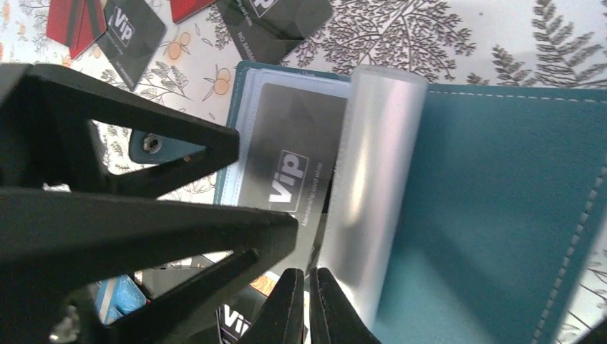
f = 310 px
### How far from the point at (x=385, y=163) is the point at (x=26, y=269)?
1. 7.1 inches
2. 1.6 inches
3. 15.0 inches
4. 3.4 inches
4.

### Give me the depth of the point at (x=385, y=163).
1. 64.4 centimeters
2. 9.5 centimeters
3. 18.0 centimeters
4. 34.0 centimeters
2.

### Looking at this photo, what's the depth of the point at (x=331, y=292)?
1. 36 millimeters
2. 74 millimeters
2.

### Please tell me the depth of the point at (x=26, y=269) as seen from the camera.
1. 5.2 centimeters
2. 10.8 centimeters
1.

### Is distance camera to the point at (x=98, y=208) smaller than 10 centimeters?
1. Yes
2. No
1.

